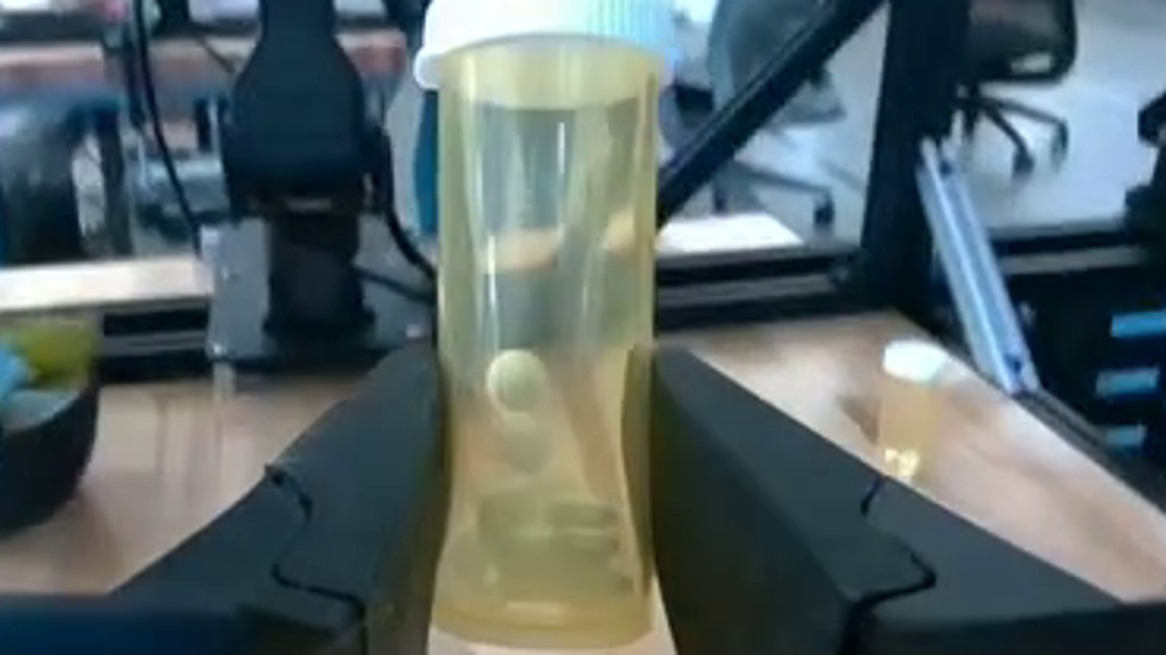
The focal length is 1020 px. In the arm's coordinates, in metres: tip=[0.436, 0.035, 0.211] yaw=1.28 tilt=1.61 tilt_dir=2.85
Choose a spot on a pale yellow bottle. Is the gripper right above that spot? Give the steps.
Pale yellow bottle: pixel (543, 64)
Spot straight below the gripper: (558, 397)
Gap right in the image ≈ -0.001 m
Gap up in the image ≈ 0.003 m
Image right, in the arm's axes = (cos(yaw), sin(yaw)) = (cos(1.28), sin(1.28)) = (0.287, 0.958)
Image up, in the arm's axes = (-sin(yaw), cos(yaw)) = (-0.958, 0.287)
Move = gap right × image right + gap up × image up = -0.001 × (0.287, 0.958) + 0.003 × (-0.958, 0.287) = (-0.003, 0.000) m
New position = tip + move = (0.436, 0.035) + (-0.003, 0.000) = (0.433, 0.035) m
Distance to move = √((-0.003)² + 0.000²) = 0.003 m
Lined up (within 0.02 m)? 0.003 < 0.02, so yes
